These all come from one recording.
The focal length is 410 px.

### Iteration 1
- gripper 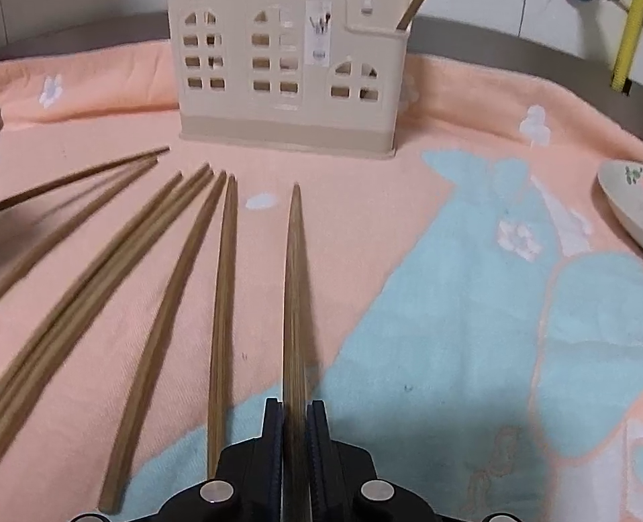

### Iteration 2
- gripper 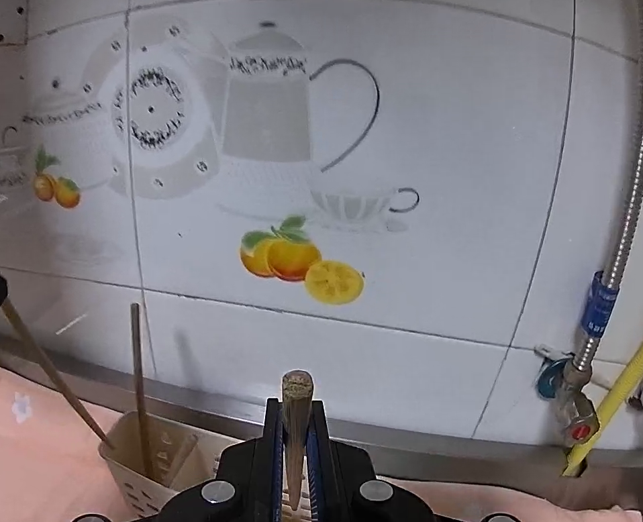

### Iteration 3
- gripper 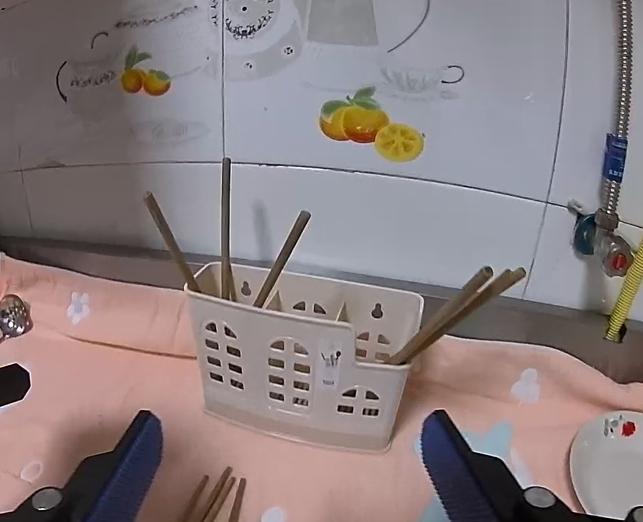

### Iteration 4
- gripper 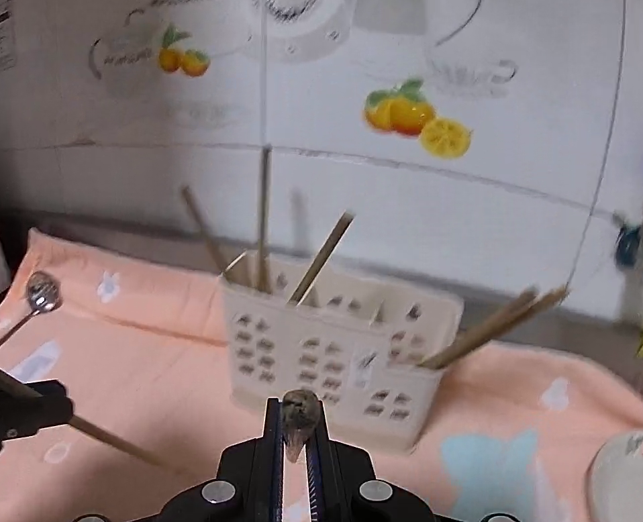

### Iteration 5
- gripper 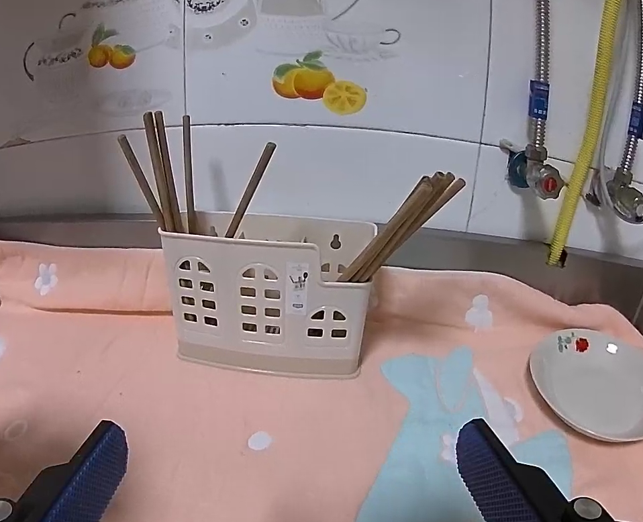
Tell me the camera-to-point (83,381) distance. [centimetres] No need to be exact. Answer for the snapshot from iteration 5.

Measured from the camera, point (83,381) is 36 cm away.

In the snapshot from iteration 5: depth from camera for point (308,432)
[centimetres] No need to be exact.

The range from the camera to point (308,432) is 33 cm.

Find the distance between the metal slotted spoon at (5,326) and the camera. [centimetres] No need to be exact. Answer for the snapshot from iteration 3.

The depth of the metal slotted spoon at (5,326) is 47 cm.

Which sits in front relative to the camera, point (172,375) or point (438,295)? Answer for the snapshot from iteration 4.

Of point (172,375) and point (438,295), nearest the camera position is point (438,295).

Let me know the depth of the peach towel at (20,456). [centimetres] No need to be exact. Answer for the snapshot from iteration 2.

In camera coordinates, the peach towel at (20,456) has a depth of 38 cm.

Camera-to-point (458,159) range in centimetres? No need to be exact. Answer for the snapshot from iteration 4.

From the lens, point (458,159) is about 36 cm away.

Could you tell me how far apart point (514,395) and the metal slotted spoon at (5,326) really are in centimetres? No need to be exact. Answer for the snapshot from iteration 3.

The 3D distance between point (514,395) and the metal slotted spoon at (5,326) comes to 68 cm.

